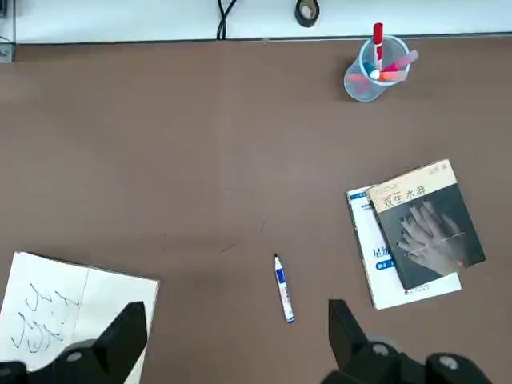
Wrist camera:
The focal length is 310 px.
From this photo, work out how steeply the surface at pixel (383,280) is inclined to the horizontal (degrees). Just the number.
2
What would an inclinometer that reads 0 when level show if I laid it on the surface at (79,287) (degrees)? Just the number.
6
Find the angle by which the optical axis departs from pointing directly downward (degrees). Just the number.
2
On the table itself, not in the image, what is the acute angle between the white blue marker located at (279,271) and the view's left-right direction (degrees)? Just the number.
78
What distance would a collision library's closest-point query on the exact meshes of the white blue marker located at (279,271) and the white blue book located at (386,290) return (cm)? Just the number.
15.2
